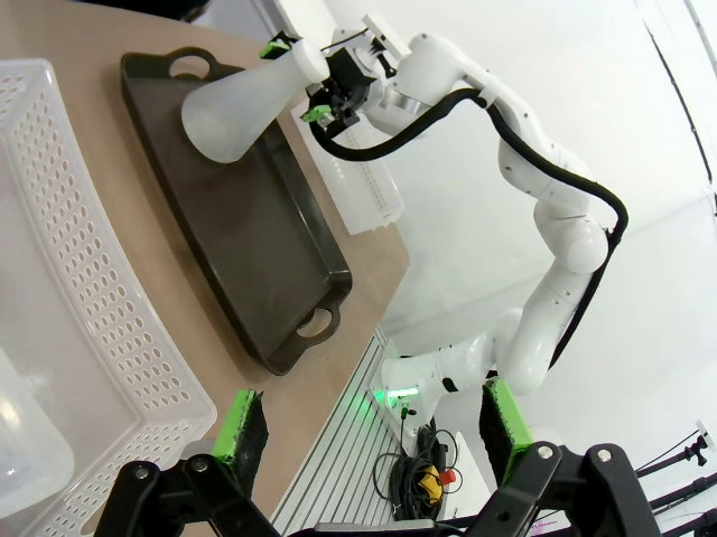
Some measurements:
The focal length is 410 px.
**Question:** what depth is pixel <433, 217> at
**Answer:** 164.3 centimetres

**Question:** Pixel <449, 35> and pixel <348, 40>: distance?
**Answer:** 111.5 centimetres

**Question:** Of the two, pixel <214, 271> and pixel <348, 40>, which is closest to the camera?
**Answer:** pixel <214, 271>

